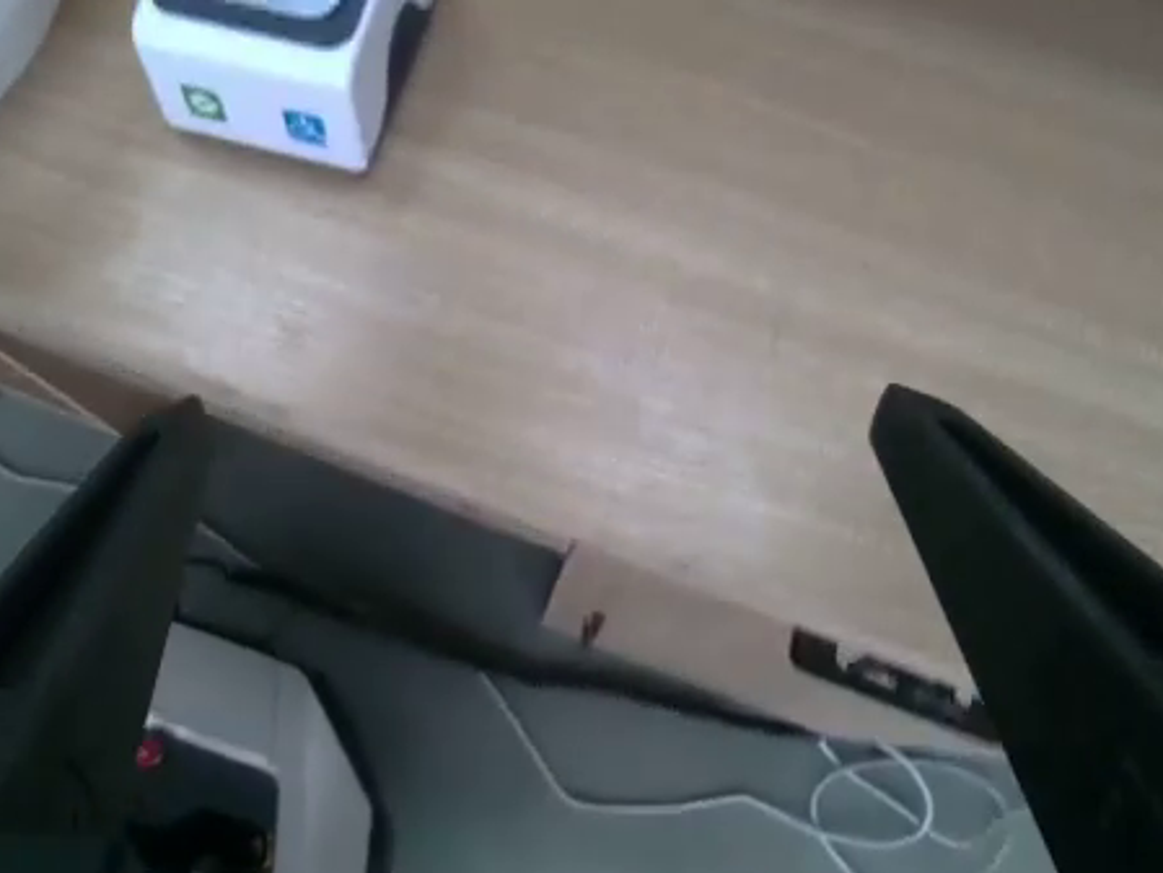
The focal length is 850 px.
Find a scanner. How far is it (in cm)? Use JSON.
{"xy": [275, 63], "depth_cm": 31.5}
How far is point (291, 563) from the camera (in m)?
1.058
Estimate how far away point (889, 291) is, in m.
0.345
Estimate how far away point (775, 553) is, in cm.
31.9
